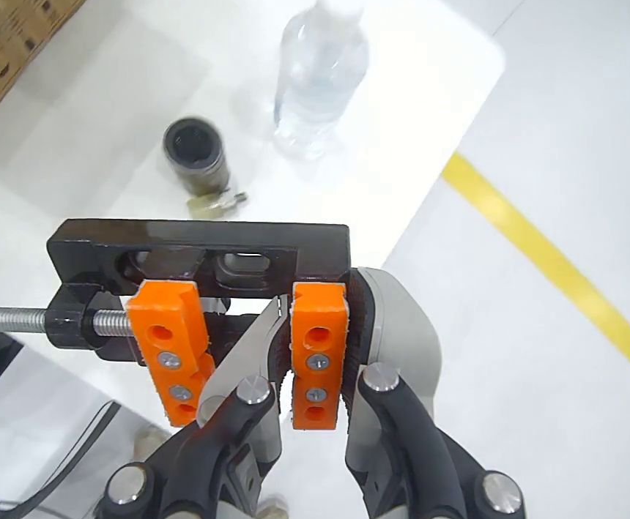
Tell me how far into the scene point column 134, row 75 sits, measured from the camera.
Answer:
39.5 centimeters.
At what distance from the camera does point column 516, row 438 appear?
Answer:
102.3 centimeters.
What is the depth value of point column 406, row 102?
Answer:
43.7 centimeters.
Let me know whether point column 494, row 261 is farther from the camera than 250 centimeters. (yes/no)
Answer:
No.
